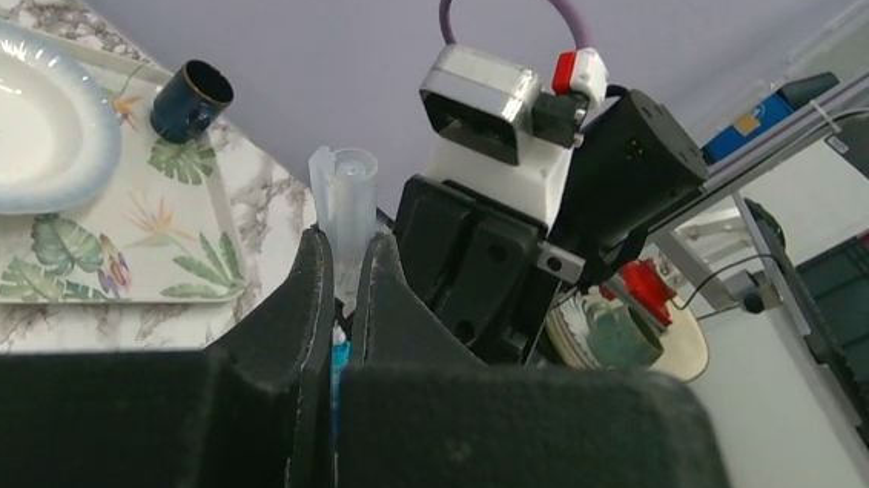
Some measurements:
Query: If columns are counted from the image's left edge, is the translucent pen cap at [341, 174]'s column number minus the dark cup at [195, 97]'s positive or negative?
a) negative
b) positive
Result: b
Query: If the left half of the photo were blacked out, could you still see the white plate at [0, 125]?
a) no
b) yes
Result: a
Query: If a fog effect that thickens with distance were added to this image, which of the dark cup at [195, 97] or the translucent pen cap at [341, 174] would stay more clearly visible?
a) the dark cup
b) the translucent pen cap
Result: b
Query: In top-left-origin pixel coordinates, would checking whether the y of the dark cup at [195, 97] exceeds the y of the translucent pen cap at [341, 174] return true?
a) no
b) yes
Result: a
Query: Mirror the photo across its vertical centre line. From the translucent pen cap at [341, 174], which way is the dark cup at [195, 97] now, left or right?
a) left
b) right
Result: b
